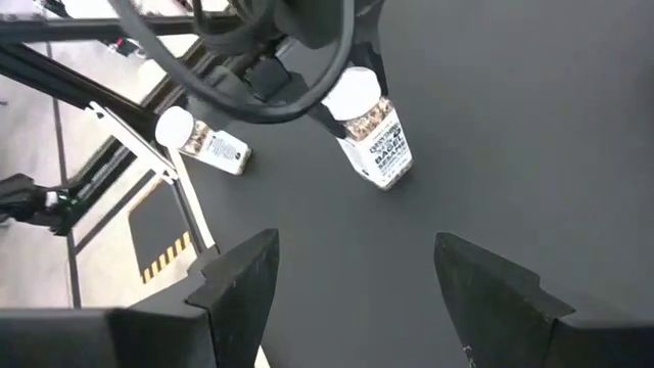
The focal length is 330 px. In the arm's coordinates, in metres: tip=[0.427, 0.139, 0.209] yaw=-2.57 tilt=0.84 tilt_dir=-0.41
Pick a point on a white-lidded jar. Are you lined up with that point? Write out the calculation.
White-lidded jar: at (185, 134)
Spot straight below the gripper: (471, 273)
Error right in the picture ~ -0.251 m
Error up in the picture ~ 0.145 m
Picture right, in the arm's axes = (cos(yaw), sin(yaw)) = (cos(-2.57), sin(-2.57)) = (-0.841, -0.541)
Picture up, in the arm's axes = (-sin(yaw), cos(yaw)) = (0.541, -0.841)
Move = error right * picture right + error up * picture up = -0.251 * (-0.841, -0.541) + 0.145 * (0.541, -0.841) = (0.290, 0.014) m
Goal = tip + move = (0.427, 0.139) + (0.290, 0.014) = (0.717, 0.153) m
Distance to move = sqrt(0.290**2 + 0.014**2) = 0.290 m
Lined up (within 0.02 m)? 0.290 >= 0.02, so no
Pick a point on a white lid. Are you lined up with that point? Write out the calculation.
White lid: at (351, 100)
Spot straight below the gripper: (471, 273)
Error right in the picture ~ -0.049 m
Error up in the picture ~ 0.117 m
Picture right, in the arm's axes = (cos(yaw), sin(yaw)) = (cos(-2.57), sin(-2.57)) = (-0.841, -0.541)
Picture up, in the arm's axes = (-sin(yaw), cos(yaw)) = (0.541, -0.841)
Move = error right * picture right + error up * picture up = -0.049 * (-0.841, -0.541) + 0.117 * (0.541, -0.841) = (0.105, -0.072) m
Goal = tip + move = (0.427, 0.139) + (0.105, -0.072) = (0.532, 0.067) m
Distance to move = sqrt(0.105**2 + (-0.072)**2) = 0.127 m
Lined up (within 0.02 m)? 0.127 >= 0.02, so no
